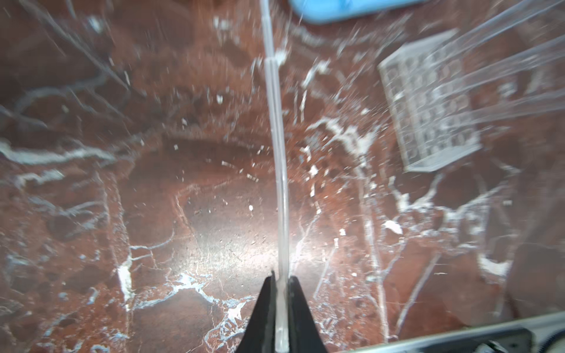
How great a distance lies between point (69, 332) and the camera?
19.3 cm

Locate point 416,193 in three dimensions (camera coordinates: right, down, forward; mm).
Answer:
(183, 22, 267)

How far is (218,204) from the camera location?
0.21 metres

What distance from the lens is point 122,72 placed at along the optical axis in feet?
0.62

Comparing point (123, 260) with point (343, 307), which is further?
point (343, 307)

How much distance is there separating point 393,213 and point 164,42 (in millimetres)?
320

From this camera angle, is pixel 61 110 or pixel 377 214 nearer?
pixel 61 110

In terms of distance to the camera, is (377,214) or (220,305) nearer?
(220,305)

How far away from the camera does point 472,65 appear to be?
0.901 ft

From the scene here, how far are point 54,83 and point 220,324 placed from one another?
0.903 feet

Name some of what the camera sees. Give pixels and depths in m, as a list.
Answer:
- dropper (277,137): 0.224 m

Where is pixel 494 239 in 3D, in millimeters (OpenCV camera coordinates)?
(324, 90, 300)

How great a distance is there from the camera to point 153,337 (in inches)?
8.23

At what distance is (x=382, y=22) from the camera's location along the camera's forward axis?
243 millimetres

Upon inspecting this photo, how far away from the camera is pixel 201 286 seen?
21.6 cm

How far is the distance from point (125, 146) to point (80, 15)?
11.5 centimetres

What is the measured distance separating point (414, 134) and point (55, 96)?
38.7cm

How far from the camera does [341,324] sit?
25.4 centimetres
